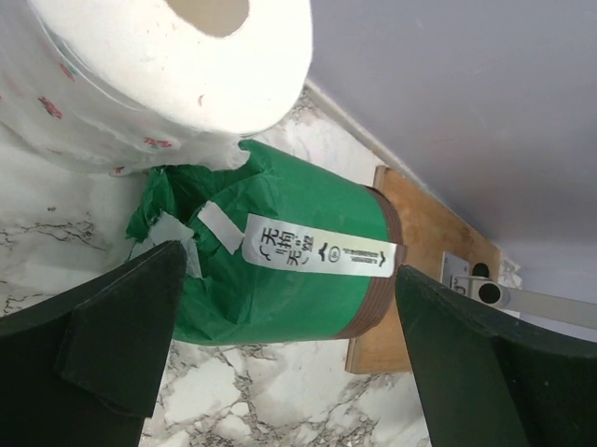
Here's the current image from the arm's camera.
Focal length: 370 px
Input: After a 4 in push forward along its pointing axis, is the end effector still shy of the wooden board @ [434, 230]? (yes/no)
Output: yes
Input: How far in front of the tool tip does the green-wrapped paper towel roll @ [301, 251] sit along the approach axis, ignoring sideways offset? Tell me briefly.
Output: About 0.4 in.
Input: How far away along the pointing direction is the white roll @ [117, 86] from the gripper fingertips? Tell me briefly.
Output: Looks like 0.5 in.
